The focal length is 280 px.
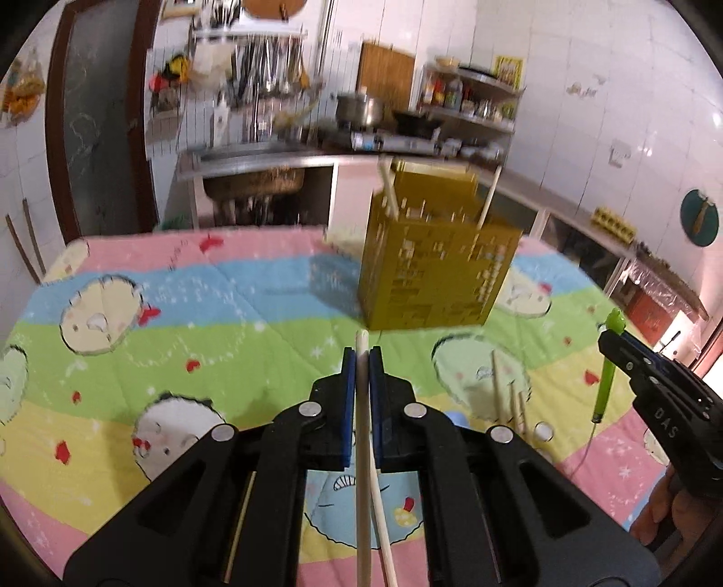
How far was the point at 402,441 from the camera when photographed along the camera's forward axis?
0.228 feet

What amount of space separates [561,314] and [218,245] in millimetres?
532

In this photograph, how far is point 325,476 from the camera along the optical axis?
0.168m

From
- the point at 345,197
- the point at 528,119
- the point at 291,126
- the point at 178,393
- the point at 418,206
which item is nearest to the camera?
the point at 178,393

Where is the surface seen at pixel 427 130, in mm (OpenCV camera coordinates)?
(379, -897, 1381)

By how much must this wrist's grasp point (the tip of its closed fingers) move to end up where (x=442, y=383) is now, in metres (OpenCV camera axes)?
(0.077, 0.056, 0.116)

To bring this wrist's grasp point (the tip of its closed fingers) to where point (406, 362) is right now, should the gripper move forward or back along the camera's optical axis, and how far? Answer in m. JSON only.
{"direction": "forward", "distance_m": 0.134}

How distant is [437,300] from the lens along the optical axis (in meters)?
0.288

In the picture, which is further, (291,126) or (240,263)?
(291,126)

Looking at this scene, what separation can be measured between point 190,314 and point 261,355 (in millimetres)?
103

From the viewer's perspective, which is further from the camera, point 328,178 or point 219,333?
point 328,178

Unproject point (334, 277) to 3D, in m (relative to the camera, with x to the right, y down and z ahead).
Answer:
(-0.035, -0.013, 0.356)

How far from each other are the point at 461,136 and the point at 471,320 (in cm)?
219.9

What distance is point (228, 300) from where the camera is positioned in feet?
0.968

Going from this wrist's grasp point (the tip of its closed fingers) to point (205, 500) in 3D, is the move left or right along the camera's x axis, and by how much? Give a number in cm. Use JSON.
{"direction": "left", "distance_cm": 3.4}

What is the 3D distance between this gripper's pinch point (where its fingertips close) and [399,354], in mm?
150

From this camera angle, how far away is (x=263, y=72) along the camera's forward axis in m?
1.010

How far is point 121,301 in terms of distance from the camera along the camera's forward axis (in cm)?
25.7

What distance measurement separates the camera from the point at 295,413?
0.246 ft

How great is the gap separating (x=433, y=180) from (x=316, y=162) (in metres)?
0.834

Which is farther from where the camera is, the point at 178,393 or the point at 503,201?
the point at 503,201

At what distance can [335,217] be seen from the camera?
1.235 metres

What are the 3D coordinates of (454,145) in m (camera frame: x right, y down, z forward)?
(0.709, -1.080, 1.838)

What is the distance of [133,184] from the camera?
1014 mm

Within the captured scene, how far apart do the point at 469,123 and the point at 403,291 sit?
7.423 feet

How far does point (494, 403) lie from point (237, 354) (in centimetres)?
25.1

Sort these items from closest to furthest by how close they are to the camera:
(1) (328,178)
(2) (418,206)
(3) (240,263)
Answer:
(2) (418,206) → (3) (240,263) → (1) (328,178)
